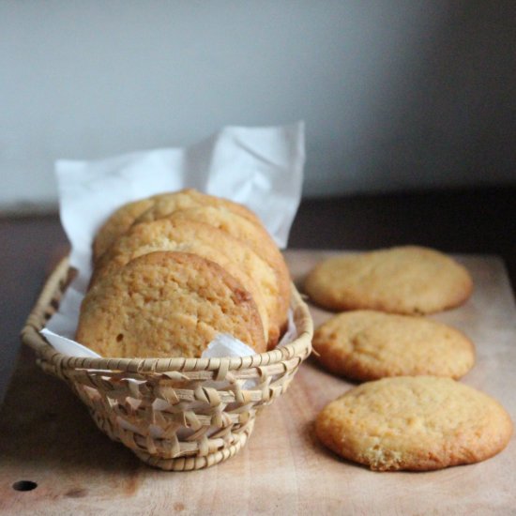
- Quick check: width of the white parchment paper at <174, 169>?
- Just about 13.2 cm.
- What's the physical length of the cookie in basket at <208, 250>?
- around 7.1 cm
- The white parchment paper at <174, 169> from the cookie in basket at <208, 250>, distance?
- 13.7 cm or so.
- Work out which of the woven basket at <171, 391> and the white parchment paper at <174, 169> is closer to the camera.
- The woven basket is nearer.
